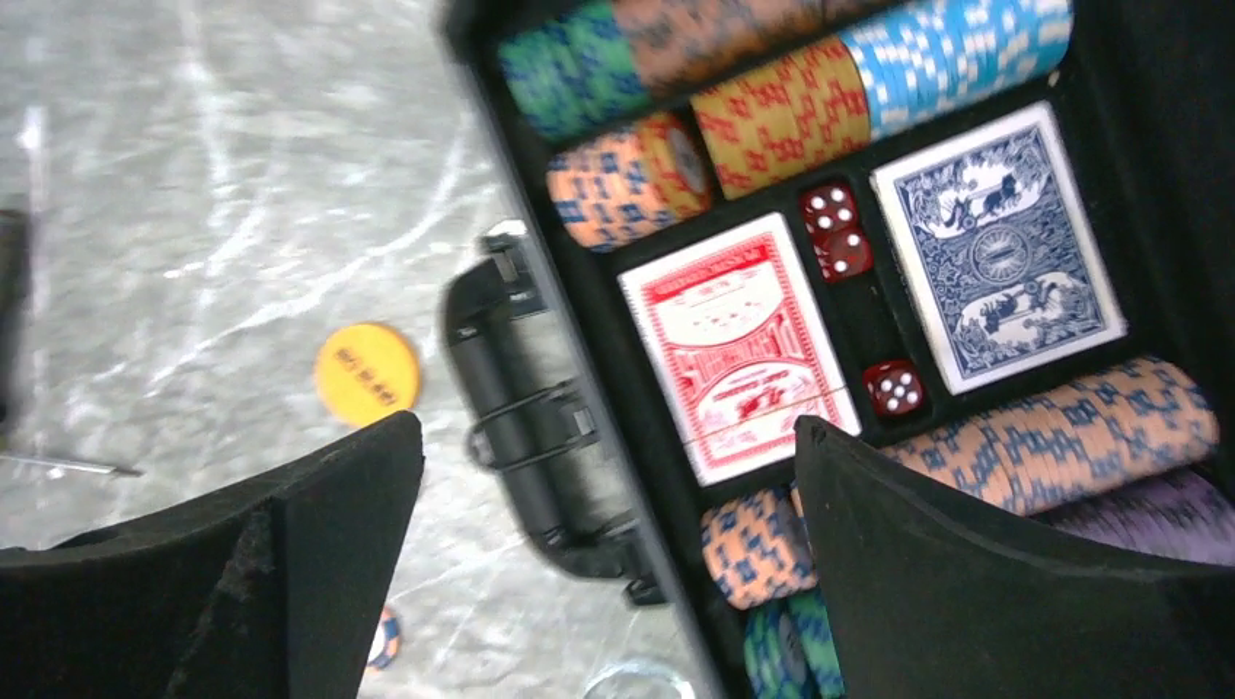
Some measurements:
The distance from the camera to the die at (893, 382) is 10 inches.
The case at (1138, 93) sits 8 inches from the camera.
